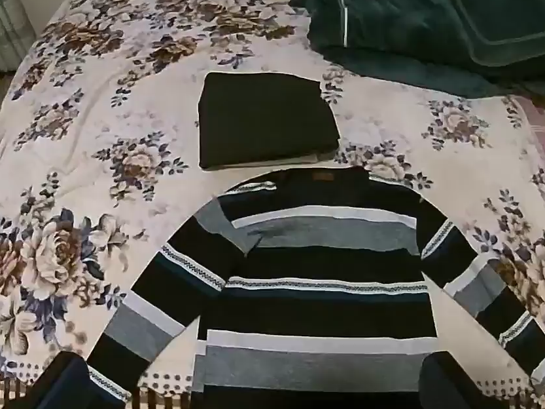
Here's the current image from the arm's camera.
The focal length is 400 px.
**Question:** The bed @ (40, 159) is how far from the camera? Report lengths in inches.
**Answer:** Roughly 36.1 in from the viewpoint.

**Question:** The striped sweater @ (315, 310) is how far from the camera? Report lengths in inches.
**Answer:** Roughly 28.2 in from the viewpoint.

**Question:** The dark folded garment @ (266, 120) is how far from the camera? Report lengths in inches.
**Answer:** Roughly 33.3 in from the viewpoint.

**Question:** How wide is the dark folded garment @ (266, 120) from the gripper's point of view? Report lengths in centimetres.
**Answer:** That'd be about 30.0 cm.

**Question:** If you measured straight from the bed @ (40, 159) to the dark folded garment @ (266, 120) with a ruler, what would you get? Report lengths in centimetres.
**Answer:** ~57.9 cm

